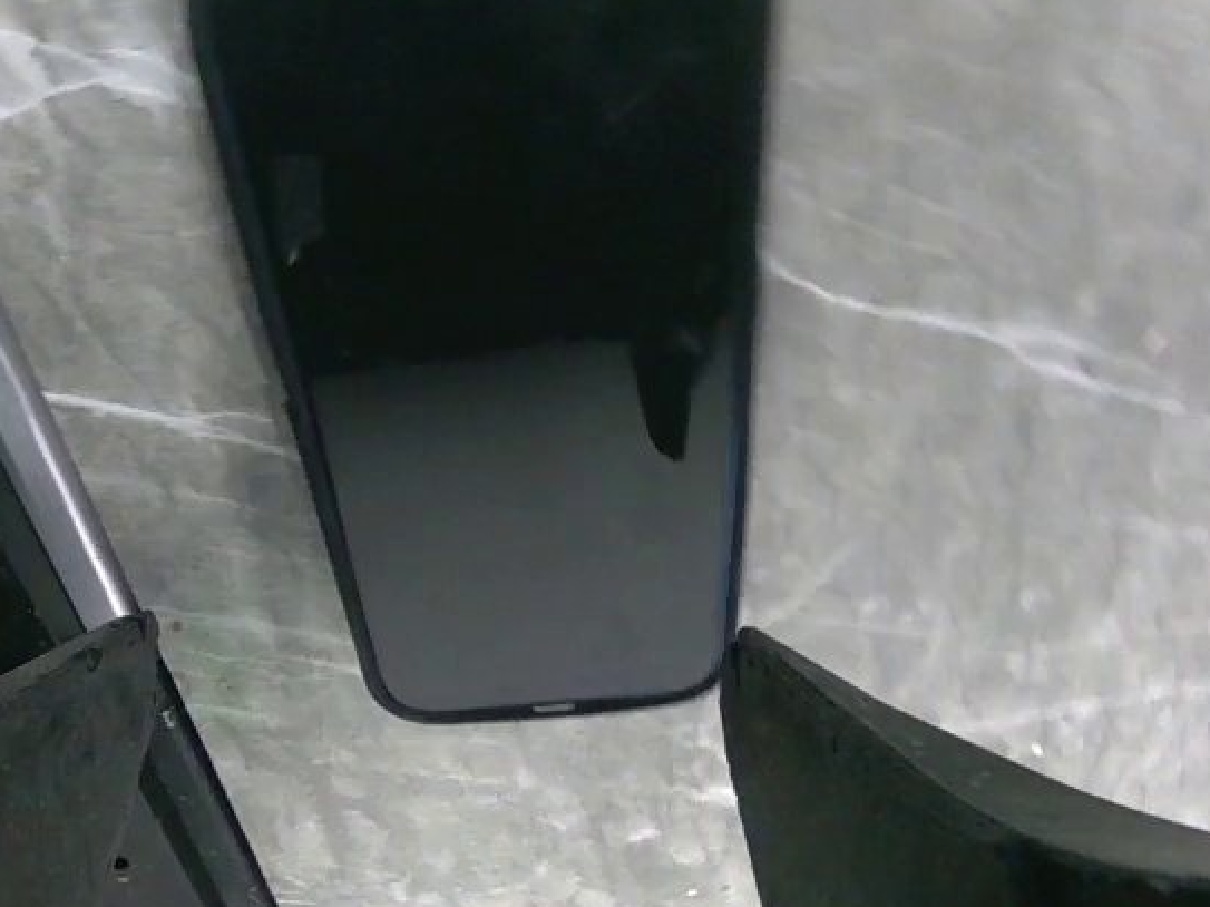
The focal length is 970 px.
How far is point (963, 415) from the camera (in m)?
0.174
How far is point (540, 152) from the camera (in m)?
0.136
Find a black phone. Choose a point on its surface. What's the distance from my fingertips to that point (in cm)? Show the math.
Where the fingertips would meet: pixel (434, 627), depth ≈ 14.9 cm
Black phone: pixel (486, 128), depth ≈ 13.4 cm
Forward = object depth - fingertip depth = 13.4 - 14.9 = -1.5 cm
Right of the fingertips ≈ 0.8 cm
Down from the fingertips ≈ -7.1 cm
Distance = √(forward² + right² + down²) = √((-1.5)² + 0.8² + (-7.1)²) = 7.3 cm
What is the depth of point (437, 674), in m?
0.199
